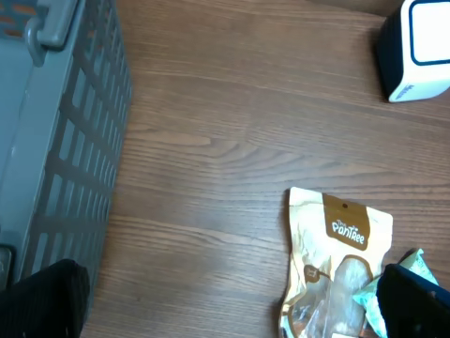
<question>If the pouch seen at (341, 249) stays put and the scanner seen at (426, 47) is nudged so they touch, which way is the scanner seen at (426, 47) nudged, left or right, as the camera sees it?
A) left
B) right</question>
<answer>A</answer>
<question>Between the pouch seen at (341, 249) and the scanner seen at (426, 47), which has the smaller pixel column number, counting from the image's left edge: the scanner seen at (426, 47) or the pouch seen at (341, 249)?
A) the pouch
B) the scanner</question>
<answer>A</answer>
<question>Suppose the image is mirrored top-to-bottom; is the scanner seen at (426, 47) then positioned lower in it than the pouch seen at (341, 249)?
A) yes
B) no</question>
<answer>A</answer>
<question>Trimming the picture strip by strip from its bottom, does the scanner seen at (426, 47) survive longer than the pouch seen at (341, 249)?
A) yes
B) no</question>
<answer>A</answer>
